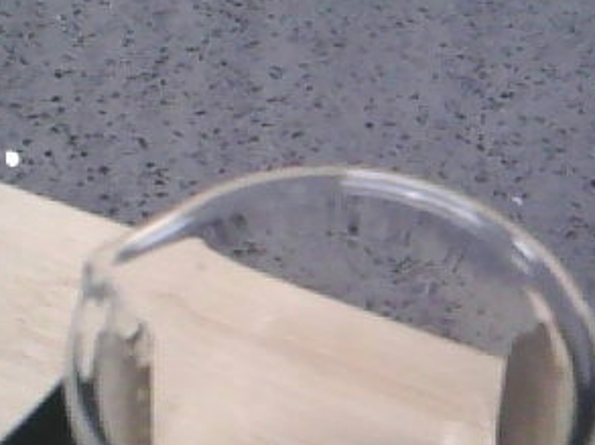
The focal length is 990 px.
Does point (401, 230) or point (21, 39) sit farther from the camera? point (21, 39)
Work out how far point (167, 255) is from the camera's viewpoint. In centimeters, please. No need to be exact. 10
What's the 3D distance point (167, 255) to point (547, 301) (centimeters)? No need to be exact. 4
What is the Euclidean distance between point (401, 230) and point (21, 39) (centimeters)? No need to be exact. 18
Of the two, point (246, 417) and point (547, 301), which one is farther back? point (246, 417)
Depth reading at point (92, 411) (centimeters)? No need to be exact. 9
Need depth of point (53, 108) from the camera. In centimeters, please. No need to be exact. 24
